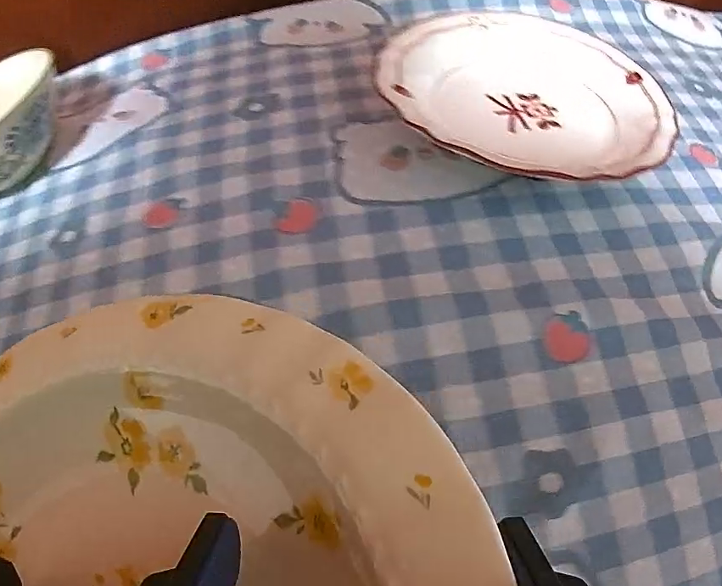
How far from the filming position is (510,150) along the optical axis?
269 millimetres

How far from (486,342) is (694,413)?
0.100 m

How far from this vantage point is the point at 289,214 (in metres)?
0.262

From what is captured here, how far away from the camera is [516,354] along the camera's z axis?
0.211 meters

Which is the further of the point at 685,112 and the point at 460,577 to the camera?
the point at 685,112

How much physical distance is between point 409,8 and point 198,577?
0.414m

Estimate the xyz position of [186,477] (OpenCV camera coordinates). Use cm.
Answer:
(-4.6, 4.7, 12.5)

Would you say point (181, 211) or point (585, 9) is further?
point (585, 9)

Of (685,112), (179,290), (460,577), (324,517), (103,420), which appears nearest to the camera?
(460,577)

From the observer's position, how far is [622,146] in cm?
26.2

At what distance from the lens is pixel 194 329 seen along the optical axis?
5.05 inches

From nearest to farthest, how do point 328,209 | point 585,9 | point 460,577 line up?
point 460,577, point 328,209, point 585,9

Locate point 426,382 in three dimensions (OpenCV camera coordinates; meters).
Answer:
(0.026, 0.035, 0.206)

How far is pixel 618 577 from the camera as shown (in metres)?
0.156

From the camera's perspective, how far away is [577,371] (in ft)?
0.671

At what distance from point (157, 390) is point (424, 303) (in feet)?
0.430

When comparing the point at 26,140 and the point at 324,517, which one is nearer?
the point at 324,517

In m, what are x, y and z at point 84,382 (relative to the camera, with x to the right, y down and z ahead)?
(-0.075, 0.022, 0.127)

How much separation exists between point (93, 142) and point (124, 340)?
258 millimetres

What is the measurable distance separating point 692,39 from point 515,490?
44.1 cm

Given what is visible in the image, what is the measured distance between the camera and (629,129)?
267mm

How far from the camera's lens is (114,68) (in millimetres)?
377
